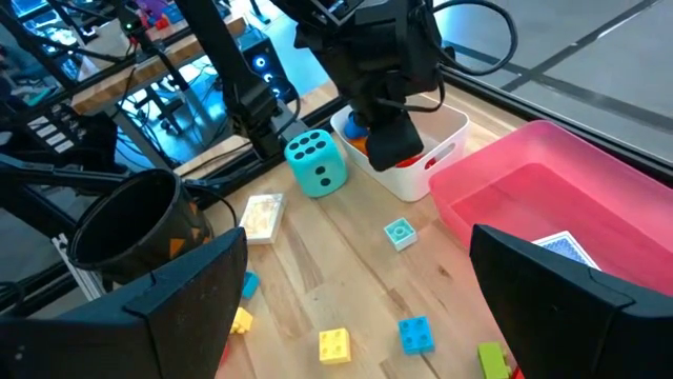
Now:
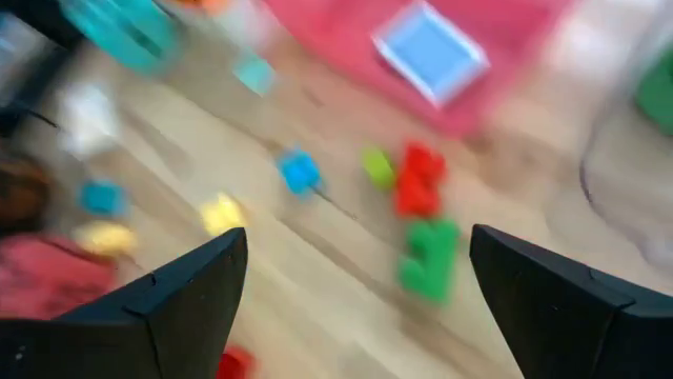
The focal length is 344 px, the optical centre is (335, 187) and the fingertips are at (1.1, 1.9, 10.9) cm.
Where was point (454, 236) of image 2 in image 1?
out of view
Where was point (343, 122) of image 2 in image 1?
[466, 303]
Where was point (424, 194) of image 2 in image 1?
out of view
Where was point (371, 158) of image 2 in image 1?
[489, 353]
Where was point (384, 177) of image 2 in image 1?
[498, 378]
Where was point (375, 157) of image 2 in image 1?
[494, 354]
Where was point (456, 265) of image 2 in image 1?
out of view
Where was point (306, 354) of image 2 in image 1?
out of view
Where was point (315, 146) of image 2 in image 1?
[435, 315]
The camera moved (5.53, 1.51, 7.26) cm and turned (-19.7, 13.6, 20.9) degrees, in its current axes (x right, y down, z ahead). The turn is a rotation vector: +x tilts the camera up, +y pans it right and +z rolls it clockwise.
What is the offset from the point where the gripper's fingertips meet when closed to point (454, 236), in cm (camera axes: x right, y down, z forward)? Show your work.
Match in image 1: out of view, so can't triangulate
Estimated depth ≈ 26.9 cm
Right of the camera = (x - centre x) · depth / focal length = (454 - 335) · 26.9 / 344 = 9.3 cm
Down from the camera = (y - centre y) · depth / focal length = (236 - 187) · 26.9 / 344 = 3.8 cm
Offset = (right, down, depth) - fingertips = (9.3, 3.8, 26.9) - (1.1, 1.9, 10.9) = (8.2, 1.9, 16.0) cm
Between the fingers? no
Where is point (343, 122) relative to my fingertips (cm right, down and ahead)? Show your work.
Match in image 1: (466, 303)
Lens distortion: small
Corrected for the turn = (466, 303) rotated by (19.7, -13.6, -20.9) degrees = (386, 145)
Parallax in x = 386 - 343 = 43 px
Pixels from centre = 386 - 335 = 51 px
Depth = (focal length · move right - pixels from centre · move ahead) / parallax = (344 · 5.53 - 51 · 7.26) / 43 = (1902.32 - 370.26) / 43 = 1532.06 / 43 = 35.6 cm
Right of the camera = (x - centre x) · depth / focal length = (343 - 335) · 35.6 / 344 = 0.8 cm
Down from the camera = (y - centre y) · depth / focal length = (122 - 187) · 35.6 / 344 = -6.7 cm
Offset = (right, down, depth) - fingertips = (0.8, -6.7, 35.6) - (1.1, 1.9, 10.9) = (-0.3, -8.6, 24.7) cm
Between the fingers? no
